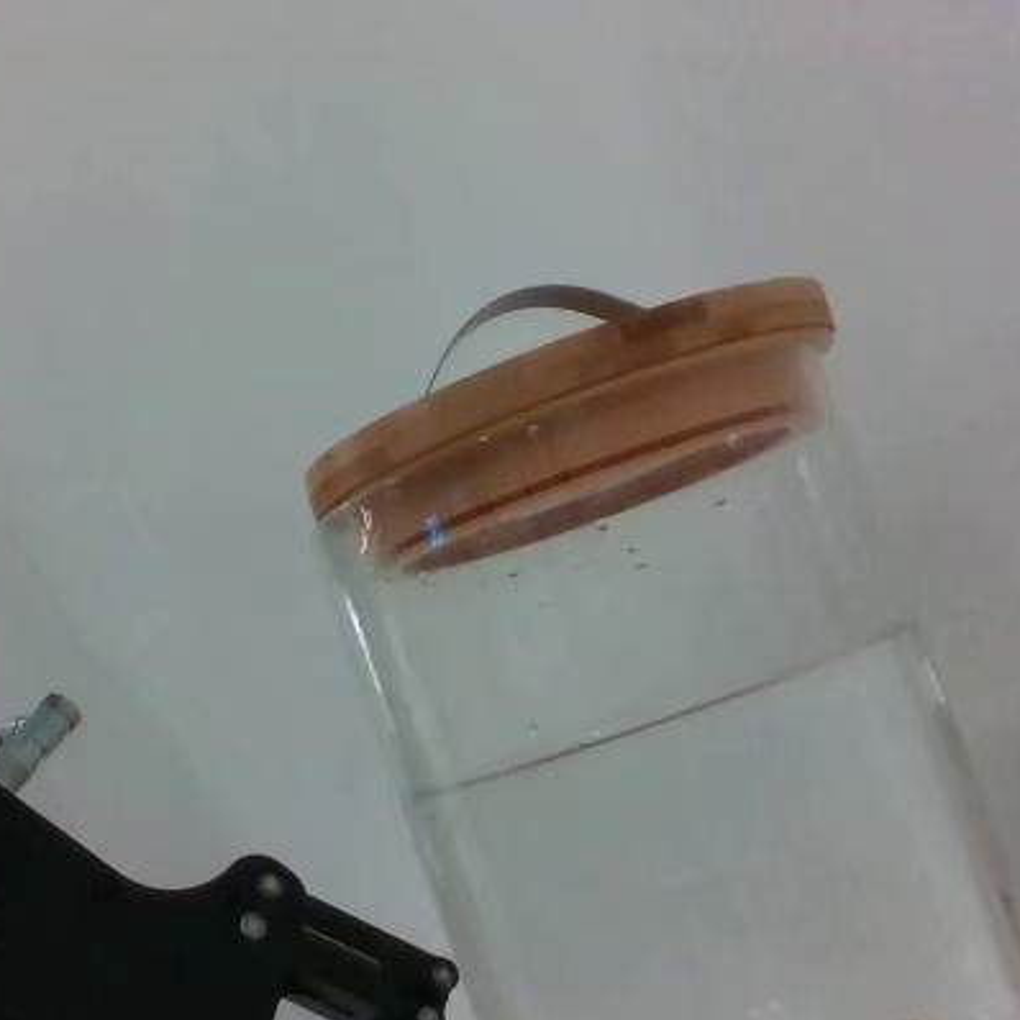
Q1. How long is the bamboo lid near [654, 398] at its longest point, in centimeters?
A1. 12cm

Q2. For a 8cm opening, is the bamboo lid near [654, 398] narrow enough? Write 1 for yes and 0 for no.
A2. 1

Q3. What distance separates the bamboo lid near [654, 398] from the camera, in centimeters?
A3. 36cm

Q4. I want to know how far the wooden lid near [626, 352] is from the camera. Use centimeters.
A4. 36cm

